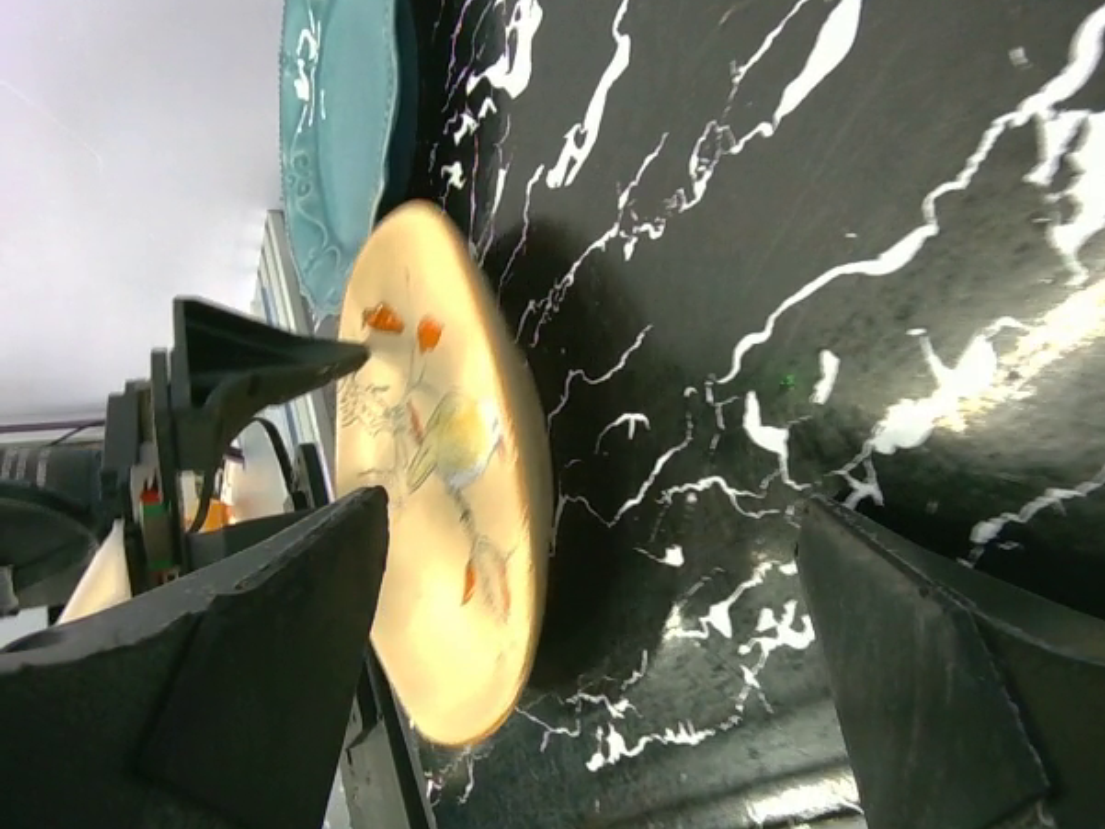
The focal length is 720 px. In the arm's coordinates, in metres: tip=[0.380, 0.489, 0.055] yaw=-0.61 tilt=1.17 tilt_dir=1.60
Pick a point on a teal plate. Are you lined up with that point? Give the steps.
Teal plate: pixel (344, 70)
Going straight down, the gripper lands at: (727, 486)
Error right in the picture ≈ -0.253 m
Error up in the picture ≈ 0.186 m
Picture right, in the arm's axes = (cos(yaw), sin(yaw)) = (cos(-0.61), sin(-0.61)) = (0.820, -0.573)
Picture up, in the arm's axes = (-sin(yaw), cos(yaw)) = (0.573, 0.820)
Move = error right × picture right + error up × picture up = -0.253 × (0.820, -0.573) + 0.186 × (0.573, 0.820) = (-0.101, 0.297) m
New position = tip + move = (0.380, 0.489) + (-0.101, 0.297) = (0.279, 0.786) m
Distance to move = √((-0.101)² + 0.297²) = 0.314 m
Lined up (within 0.02 m)? 0.314 ≥ 0.02, so no
